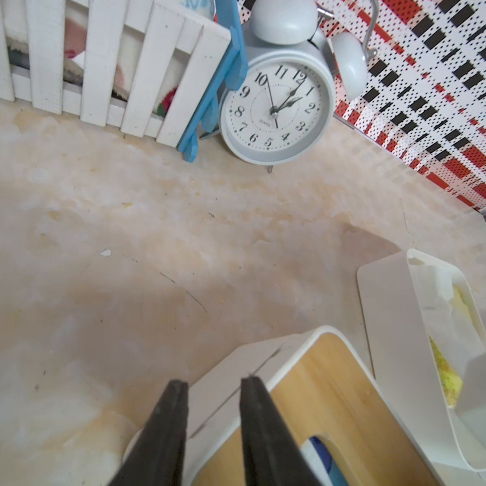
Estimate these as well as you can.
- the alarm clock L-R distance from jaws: right 2.3 in
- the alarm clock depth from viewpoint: 9.6 in
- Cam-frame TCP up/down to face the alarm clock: up
